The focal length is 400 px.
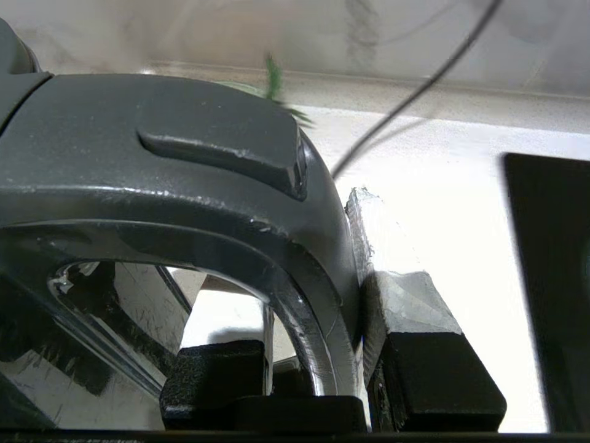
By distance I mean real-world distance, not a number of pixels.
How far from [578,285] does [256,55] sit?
0.448 metres

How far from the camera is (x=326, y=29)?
46.7cm

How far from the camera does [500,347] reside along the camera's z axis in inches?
15.43

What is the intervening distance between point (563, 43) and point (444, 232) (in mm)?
250

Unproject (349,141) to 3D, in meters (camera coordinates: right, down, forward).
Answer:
(0.074, -0.112, 0.560)

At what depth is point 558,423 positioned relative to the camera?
0.350 metres

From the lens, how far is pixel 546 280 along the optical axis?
434 mm

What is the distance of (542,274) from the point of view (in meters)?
0.438

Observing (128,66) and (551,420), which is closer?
(551,420)

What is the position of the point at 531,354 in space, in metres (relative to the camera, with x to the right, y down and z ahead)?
(0.226, 0.127, 0.389)

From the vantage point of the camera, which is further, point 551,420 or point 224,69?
point 224,69

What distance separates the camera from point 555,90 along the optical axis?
0.515 m

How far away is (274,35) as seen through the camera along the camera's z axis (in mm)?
477

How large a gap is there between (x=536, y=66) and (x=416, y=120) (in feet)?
0.483

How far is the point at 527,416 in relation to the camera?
0.357m

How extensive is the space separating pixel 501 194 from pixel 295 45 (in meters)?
0.313

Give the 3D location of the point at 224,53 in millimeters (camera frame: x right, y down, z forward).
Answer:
(-91, -212, 499)

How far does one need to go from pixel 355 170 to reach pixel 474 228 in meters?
0.158

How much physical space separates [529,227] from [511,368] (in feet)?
0.574

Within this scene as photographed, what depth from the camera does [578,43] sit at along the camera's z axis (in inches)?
18.28

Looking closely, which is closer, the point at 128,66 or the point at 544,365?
the point at 544,365
